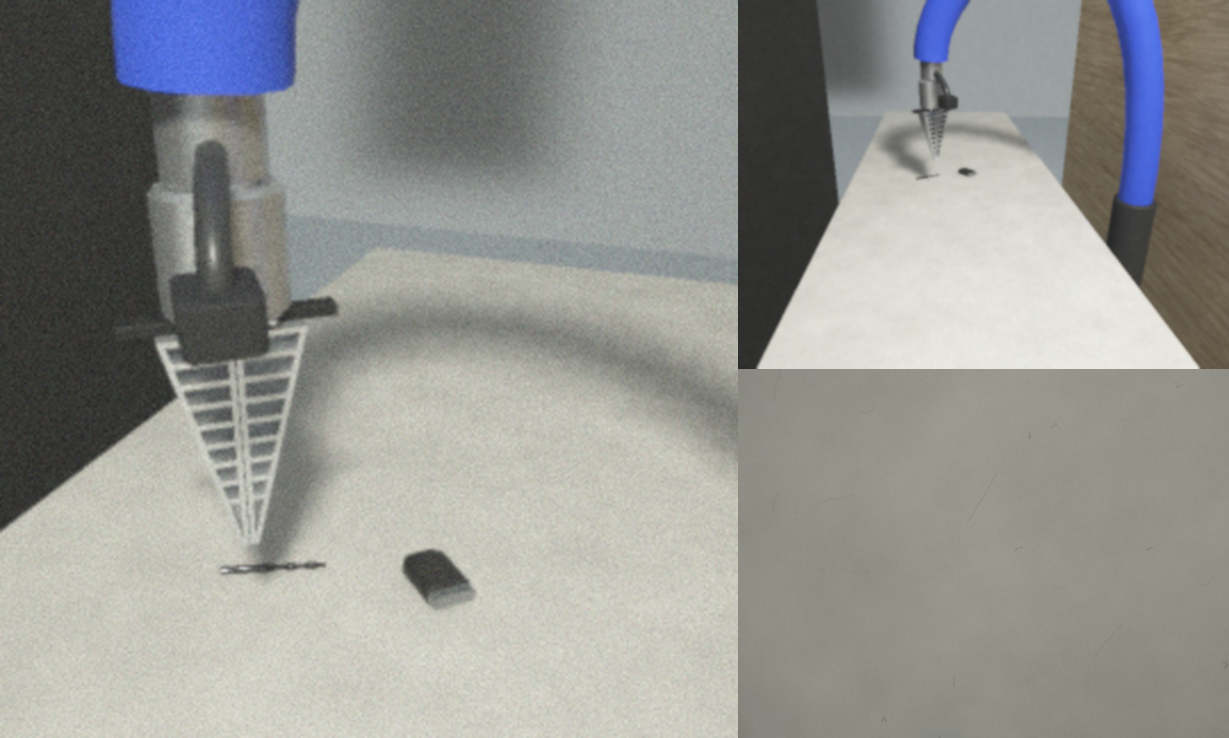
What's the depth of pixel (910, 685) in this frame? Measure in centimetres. Approximately 20.6 centimeters
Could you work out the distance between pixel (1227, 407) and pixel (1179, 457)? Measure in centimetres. Approximately 2.5 centimeters
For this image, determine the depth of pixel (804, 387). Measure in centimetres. Approximately 19.5 centimeters
